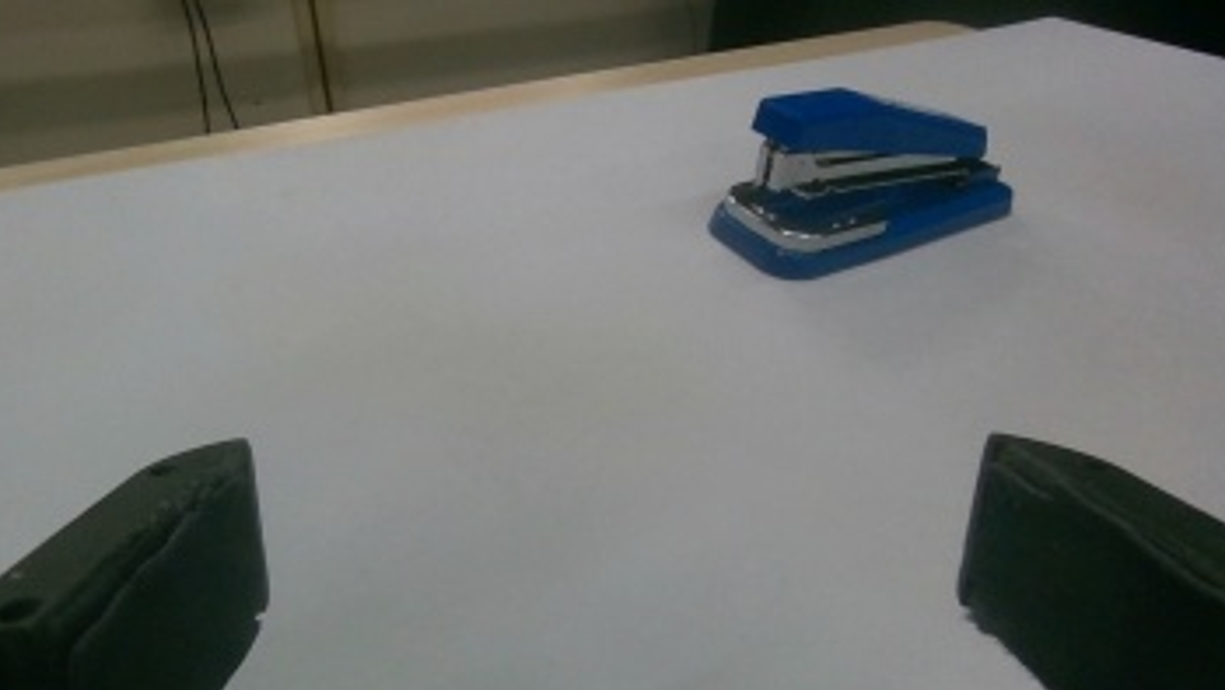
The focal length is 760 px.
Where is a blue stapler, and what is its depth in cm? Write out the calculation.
Pixel: (873, 183)
Edges: (716, 211), (980, 129)
Size in the image = sqrt((980 - 716)^2 + (211 - 129)^2) = 276 px
Physical size: about 11.4 cm
Distance from the camera = focal length * physical size / size in the image = 760 * 11.4 / 276 = 31.4 cm
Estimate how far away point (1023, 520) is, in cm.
8.1
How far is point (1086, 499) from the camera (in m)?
0.074
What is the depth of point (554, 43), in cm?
159.7
